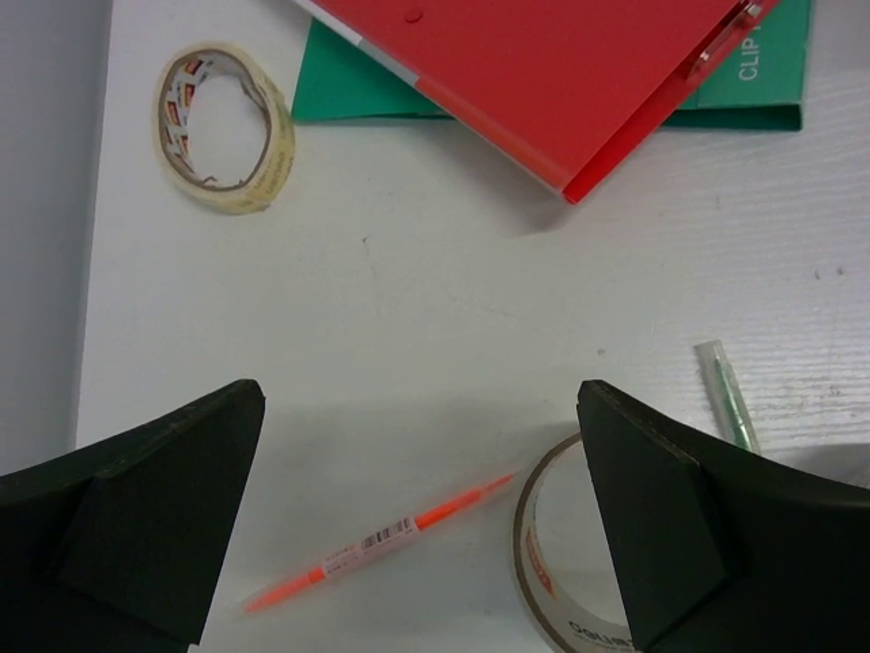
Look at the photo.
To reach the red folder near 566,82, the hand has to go right.
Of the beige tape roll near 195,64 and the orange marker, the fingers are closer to the orange marker.
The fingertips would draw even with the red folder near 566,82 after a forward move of 12.3 centimeters.
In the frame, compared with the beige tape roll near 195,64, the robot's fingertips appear lower.
